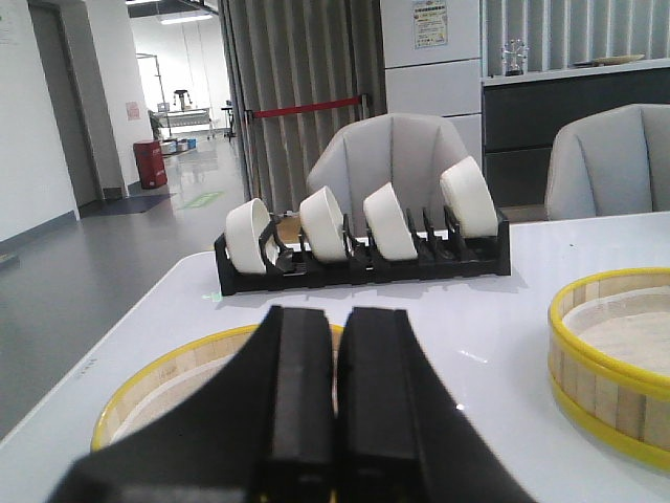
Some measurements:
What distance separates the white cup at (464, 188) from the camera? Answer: 698 mm from the camera.
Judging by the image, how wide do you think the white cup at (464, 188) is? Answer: I'd put it at 54 mm.
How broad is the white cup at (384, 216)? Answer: The white cup at (384, 216): about 46 mm.
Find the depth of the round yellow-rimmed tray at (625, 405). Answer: Depth: 358 mm.
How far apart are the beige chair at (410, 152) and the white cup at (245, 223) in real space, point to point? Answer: roughly 947 mm
